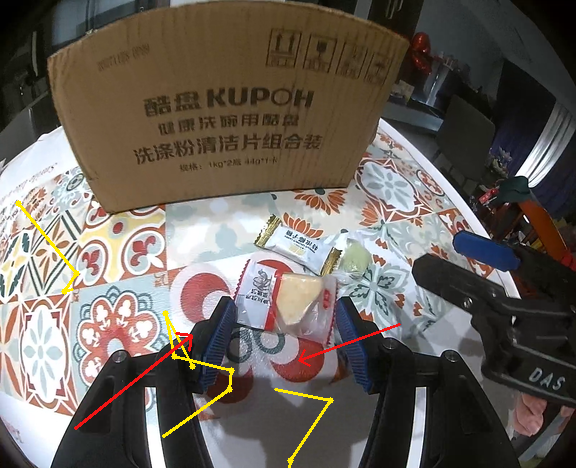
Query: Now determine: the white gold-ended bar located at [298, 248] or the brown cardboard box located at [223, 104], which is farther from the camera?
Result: The white gold-ended bar
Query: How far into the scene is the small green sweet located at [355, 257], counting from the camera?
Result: 6.0 inches
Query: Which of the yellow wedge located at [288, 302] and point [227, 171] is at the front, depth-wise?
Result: The yellow wedge located at [288, 302]
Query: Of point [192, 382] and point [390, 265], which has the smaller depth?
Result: Point [192, 382]
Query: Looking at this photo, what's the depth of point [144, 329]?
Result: 4.3 inches
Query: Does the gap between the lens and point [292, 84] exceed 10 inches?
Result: No
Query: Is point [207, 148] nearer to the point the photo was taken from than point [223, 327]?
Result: No
